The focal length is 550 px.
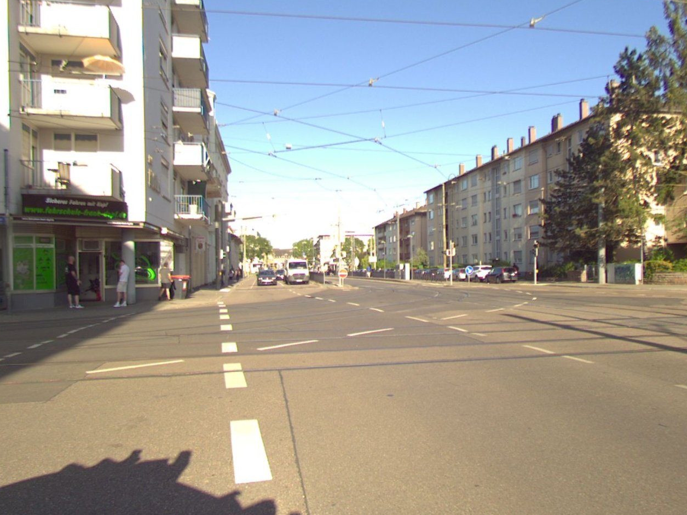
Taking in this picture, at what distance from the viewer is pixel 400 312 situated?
51.2ft

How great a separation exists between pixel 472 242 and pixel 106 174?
214 feet

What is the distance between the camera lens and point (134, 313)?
17.9m

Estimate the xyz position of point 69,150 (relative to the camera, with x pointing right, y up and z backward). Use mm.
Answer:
(-10626, 4017, -21223)

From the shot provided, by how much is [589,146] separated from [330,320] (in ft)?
126

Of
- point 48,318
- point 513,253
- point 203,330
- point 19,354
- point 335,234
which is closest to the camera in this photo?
point 19,354

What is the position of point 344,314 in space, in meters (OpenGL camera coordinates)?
(0.02, -1.59, -15.41)

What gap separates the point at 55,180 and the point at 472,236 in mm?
65785

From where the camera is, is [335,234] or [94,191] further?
[335,234]

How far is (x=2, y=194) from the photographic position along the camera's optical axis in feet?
58.0

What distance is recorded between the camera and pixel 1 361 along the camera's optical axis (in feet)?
27.6

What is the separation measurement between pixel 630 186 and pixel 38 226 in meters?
37.4

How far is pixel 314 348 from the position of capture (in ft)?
30.1

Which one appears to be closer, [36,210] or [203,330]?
[203,330]

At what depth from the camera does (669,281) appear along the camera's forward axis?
34.9 meters

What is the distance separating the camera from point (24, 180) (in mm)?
19695

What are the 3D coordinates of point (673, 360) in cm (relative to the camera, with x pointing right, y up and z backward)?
(451, -137, -745)

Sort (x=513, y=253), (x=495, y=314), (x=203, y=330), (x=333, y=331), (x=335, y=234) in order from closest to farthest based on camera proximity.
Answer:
(x=333, y=331)
(x=203, y=330)
(x=495, y=314)
(x=335, y=234)
(x=513, y=253)

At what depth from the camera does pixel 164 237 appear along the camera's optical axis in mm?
27195

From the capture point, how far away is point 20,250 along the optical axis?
64.5 feet

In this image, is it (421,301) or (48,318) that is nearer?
(48,318)

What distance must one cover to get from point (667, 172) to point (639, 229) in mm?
4756

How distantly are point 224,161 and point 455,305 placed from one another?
56569 millimetres
